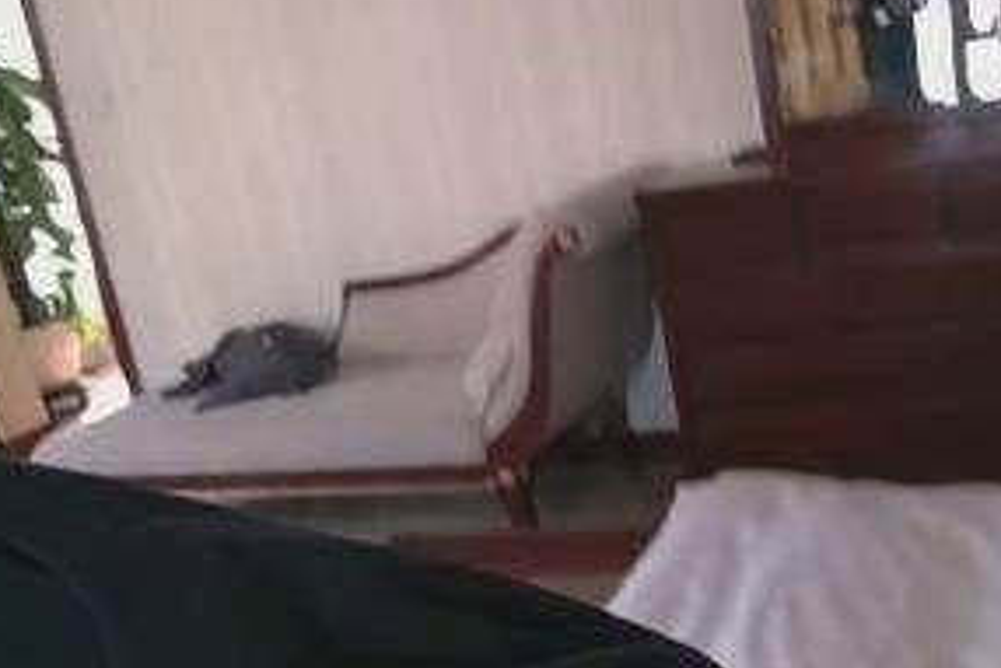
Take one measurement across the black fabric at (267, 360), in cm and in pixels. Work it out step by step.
Real size ≈ 47.1 cm
Opposite edges: (184, 377), (332, 348)
Size in the image = √((332 − 184)² + (377 − 348)²) = 151 px
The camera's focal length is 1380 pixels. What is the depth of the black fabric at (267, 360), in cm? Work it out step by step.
Distance from the camera = focal length × real size ÷ size in the image = 1380 × 47.1 ÷ 151 = 430.5 cm
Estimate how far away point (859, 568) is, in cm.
162.2
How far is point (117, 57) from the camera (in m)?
4.296
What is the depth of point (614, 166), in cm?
387.4
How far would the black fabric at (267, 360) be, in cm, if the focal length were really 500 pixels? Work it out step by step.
Distance from the camera = focal length × real size ÷ size in the image = 500 × 47.1 ÷ 151 = 156.0 cm
